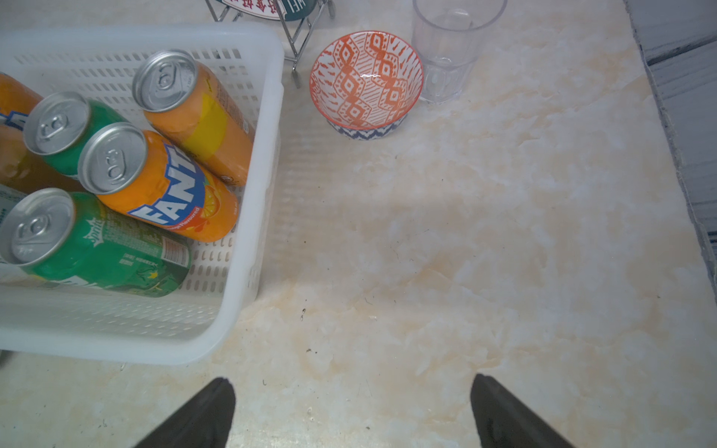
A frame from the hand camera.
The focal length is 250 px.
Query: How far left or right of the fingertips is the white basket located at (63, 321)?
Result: Roughly 8.4 inches left.
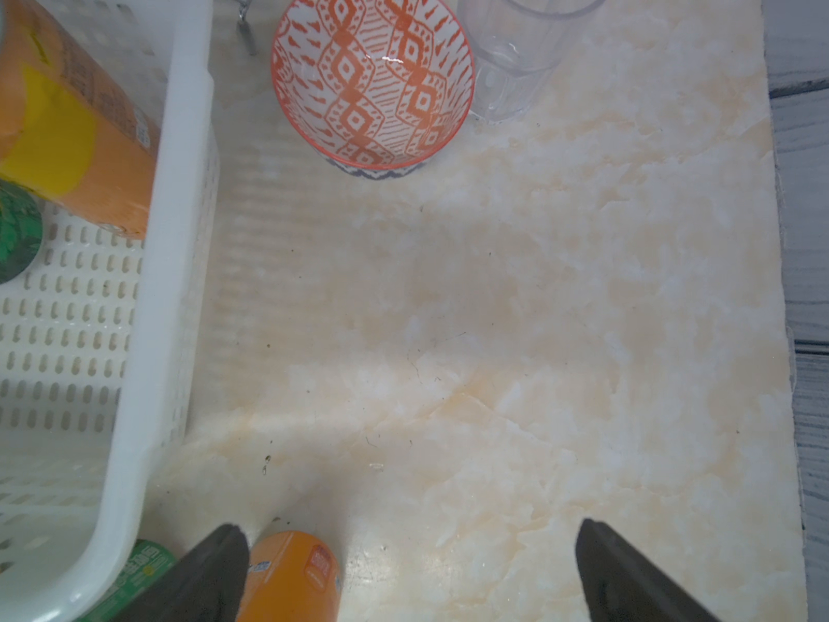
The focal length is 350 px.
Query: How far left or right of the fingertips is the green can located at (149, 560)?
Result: Roughly 5.9 inches left.
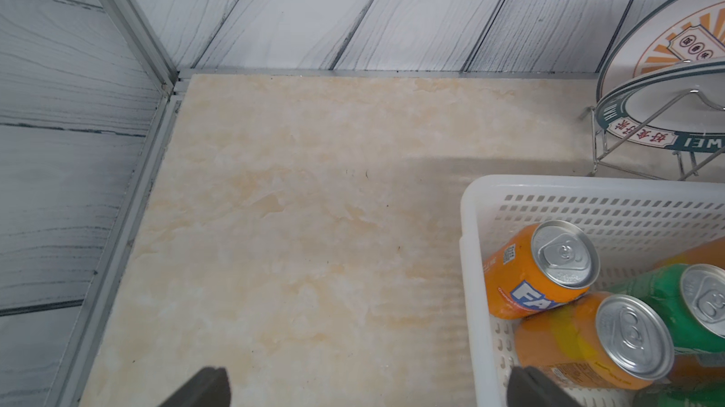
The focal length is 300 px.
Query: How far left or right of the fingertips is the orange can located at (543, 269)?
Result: Roughly 5.6 inches right.
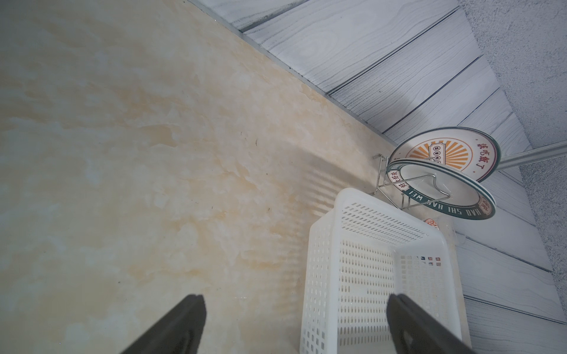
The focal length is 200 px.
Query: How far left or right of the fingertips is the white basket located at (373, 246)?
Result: Roughly 7.2 inches right.
